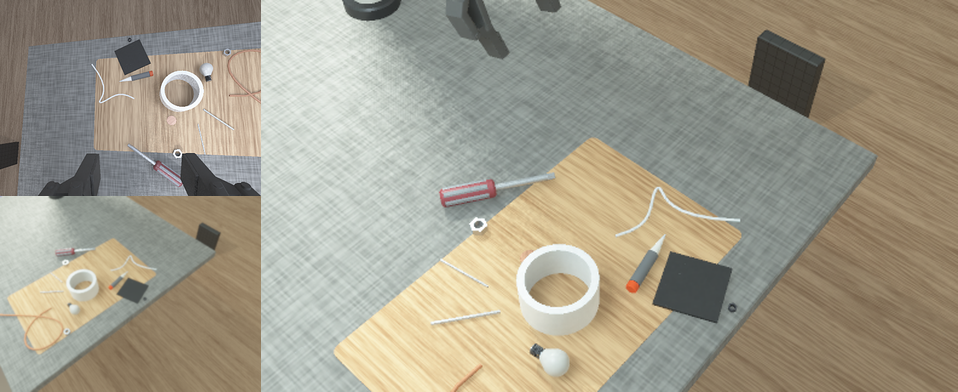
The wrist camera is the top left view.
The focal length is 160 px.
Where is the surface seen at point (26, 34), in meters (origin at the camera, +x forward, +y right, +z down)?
(1.587, -1.074, -0.661)

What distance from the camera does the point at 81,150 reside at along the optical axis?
428 mm

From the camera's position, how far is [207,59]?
424 millimetres

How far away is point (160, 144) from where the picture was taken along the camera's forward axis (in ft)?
1.336

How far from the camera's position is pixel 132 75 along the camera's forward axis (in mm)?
430

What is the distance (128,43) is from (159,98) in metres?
0.180

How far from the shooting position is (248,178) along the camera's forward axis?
0.377 m

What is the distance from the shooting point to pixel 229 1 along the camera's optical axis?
1388 millimetres

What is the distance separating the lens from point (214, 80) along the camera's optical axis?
0.415 meters

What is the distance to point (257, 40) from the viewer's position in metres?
0.418

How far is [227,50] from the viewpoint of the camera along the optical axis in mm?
418

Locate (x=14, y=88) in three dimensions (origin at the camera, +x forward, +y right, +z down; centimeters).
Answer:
(151.2, -115.3, -8.8)

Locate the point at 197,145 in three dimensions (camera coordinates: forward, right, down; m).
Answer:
(0.397, 0.161, 0.114)
